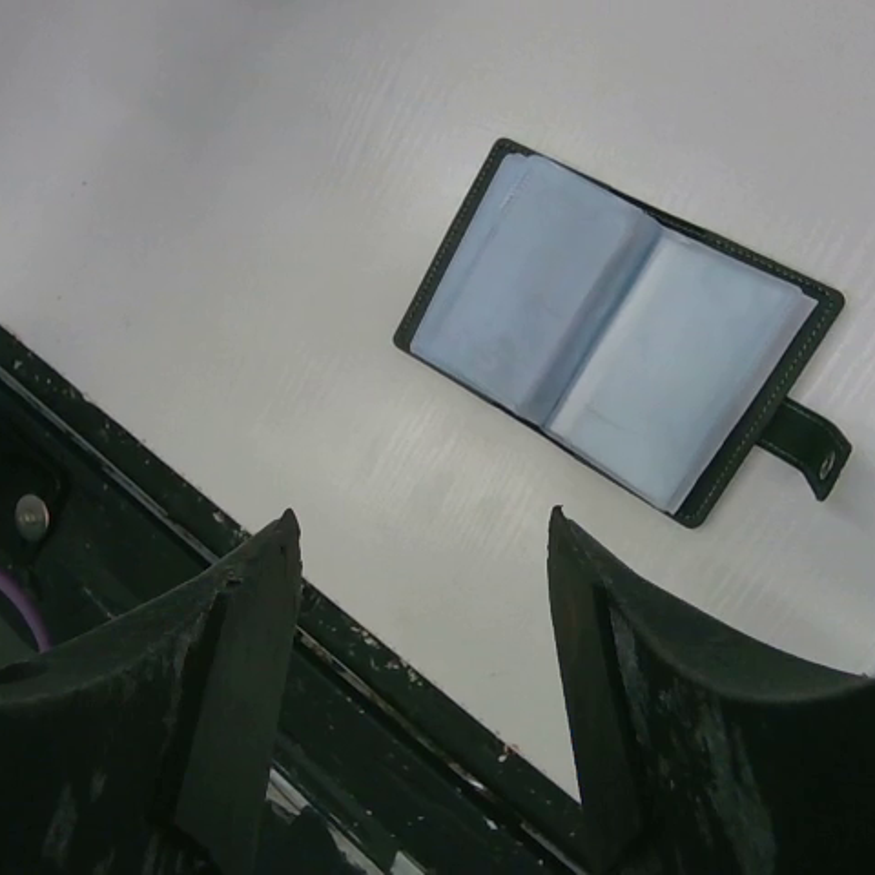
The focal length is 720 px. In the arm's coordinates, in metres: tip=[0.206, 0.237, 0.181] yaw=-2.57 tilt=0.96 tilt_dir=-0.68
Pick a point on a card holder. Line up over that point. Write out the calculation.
Card holder: at (638, 338)
Where the gripper would land: (602, 493)
Gap right in the image ~ 0.018 m
Gap up in the image ~ 0.062 m
Image right, in the arm's axes = (cos(yaw), sin(yaw)) = (cos(-2.57), sin(-2.57)) = (-0.841, -0.541)
Image up, in the arm's axes = (-sin(yaw), cos(yaw)) = (0.541, -0.841)
Move = gap right * image right + gap up * image up = 0.018 * (-0.841, -0.541) + 0.062 * (0.541, -0.841) = (0.018, -0.062) m
Target = tip + move = (0.206, 0.237) + (0.018, -0.062) = (0.224, 0.175) m
Distance to move = sqrt(0.018**2 + (-0.062)**2) = 0.065 m
Already lined up (within 0.02 m)? 0.065 >= 0.02, so no
